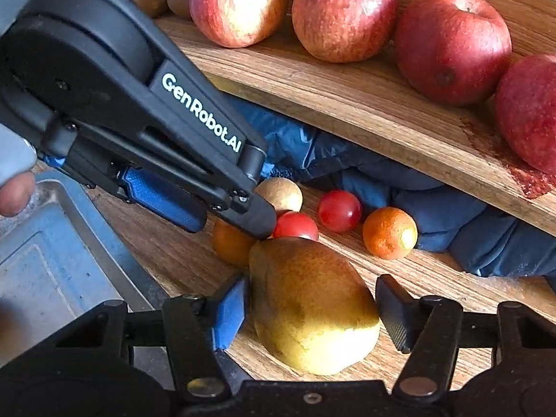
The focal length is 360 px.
Q1. For my lab report, what is the width of the orange near (390, 232), in centimetres?
A1. ~3.1 centimeters

Q2. Estimate depth: the yellow-brown pear near (315, 313). Report lengths in centimetres.
A2. ~11.8 centimeters

